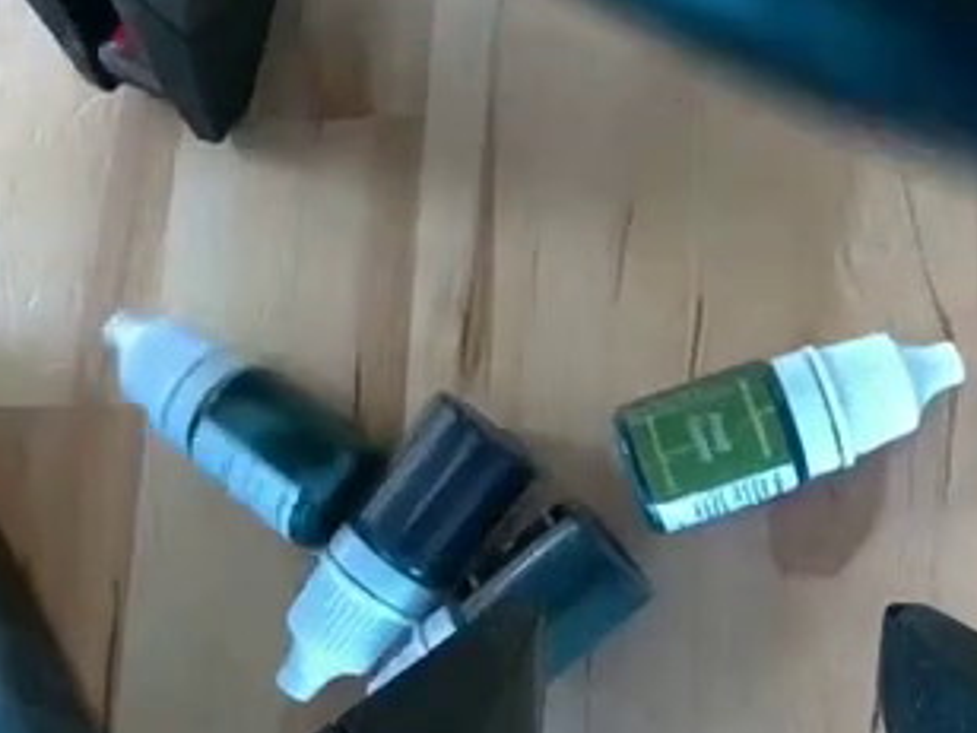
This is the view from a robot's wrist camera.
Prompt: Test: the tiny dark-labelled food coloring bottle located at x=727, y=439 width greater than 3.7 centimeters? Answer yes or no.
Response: No.

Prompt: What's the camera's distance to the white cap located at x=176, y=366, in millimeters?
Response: 159 millimeters.

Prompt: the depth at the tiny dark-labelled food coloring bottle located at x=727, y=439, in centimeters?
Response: 13.7 centimeters.

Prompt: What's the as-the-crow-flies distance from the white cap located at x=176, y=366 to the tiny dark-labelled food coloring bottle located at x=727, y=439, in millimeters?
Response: 87 millimeters.

